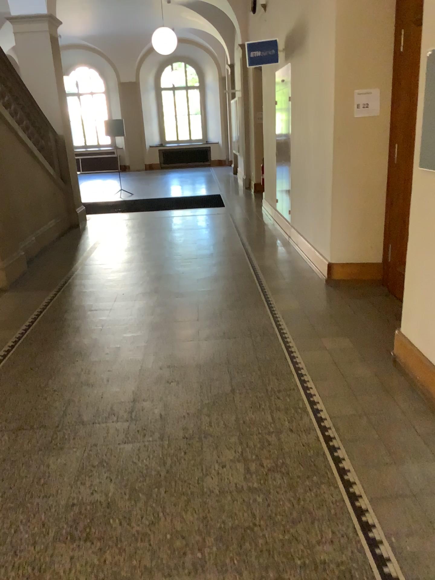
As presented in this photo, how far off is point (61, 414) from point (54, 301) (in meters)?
2.08

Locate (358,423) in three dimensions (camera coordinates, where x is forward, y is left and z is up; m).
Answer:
(2.55, -0.75, -0.74)

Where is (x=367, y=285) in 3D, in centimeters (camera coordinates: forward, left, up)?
(457, -143, -2)

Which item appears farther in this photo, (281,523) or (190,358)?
(190,358)

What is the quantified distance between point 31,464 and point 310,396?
5.08ft

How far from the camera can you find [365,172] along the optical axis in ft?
14.3

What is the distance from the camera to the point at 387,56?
13.3ft

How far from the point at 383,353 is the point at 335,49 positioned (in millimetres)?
2596

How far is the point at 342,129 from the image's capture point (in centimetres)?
430

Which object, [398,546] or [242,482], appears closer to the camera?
[398,546]

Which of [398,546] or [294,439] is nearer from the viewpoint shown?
[398,546]

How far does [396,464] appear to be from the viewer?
2.23m

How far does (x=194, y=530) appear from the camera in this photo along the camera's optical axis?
6.36 ft

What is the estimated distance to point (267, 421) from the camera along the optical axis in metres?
2.62

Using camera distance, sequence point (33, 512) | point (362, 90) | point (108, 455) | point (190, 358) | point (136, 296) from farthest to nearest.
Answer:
1. point (136, 296)
2. point (362, 90)
3. point (190, 358)
4. point (108, 455)
5. point (33, 512)

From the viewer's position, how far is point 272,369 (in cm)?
319

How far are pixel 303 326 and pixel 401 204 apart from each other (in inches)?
52.6

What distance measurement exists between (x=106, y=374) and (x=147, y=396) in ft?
1.45

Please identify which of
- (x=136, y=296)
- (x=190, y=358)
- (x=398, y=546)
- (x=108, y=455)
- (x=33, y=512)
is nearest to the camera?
(x=398, y=546)

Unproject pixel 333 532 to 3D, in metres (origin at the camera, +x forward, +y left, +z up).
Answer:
(1.88, -0.46, -0.97)

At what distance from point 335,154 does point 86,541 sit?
144 inches

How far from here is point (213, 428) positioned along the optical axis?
259 cm

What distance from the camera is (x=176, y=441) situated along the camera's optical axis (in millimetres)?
2492
